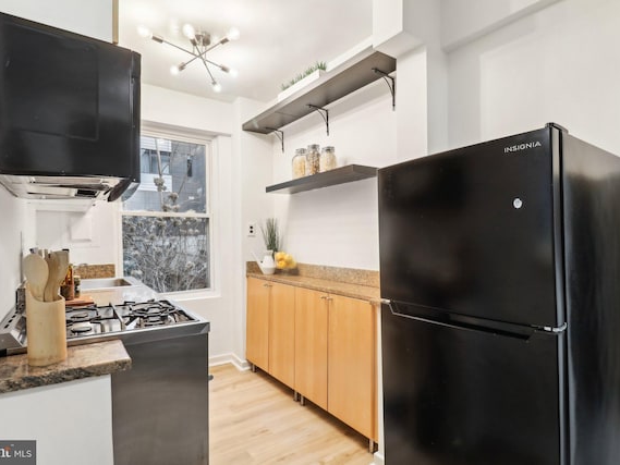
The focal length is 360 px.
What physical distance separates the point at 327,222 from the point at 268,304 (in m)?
0.90

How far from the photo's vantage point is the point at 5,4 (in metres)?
1.14

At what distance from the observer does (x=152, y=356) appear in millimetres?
1487

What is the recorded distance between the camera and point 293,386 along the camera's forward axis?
2.83 m

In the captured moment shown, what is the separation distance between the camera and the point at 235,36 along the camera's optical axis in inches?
89.4

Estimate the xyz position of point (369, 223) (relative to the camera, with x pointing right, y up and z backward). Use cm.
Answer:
(44, 6, -263)

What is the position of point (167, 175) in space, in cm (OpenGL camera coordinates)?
(-141, 56, -358)

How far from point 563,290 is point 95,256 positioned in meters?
3.33

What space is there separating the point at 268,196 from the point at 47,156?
276 cm

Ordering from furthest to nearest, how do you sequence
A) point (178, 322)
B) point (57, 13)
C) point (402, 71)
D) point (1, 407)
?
point (402, 71)
point (178, 322)
point (57, 13)
point (1, 407)

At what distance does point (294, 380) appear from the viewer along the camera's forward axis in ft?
9.26

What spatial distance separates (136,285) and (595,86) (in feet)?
9.68

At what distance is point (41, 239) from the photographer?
2.86 m

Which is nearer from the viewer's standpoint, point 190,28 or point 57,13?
point 57,13

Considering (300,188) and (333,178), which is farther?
(300,188)

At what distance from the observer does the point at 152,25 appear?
2336 mm

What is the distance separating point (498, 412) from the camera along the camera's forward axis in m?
1.17

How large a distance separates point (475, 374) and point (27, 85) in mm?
1650

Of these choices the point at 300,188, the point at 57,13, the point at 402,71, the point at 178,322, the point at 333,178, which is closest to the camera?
the point at 57,13

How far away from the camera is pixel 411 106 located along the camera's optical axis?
197cm

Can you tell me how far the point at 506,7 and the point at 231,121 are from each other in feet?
8.83

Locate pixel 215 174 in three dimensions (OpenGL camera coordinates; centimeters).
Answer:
(-99, 61, -379)

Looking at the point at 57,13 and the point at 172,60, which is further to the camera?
the point at 172,60
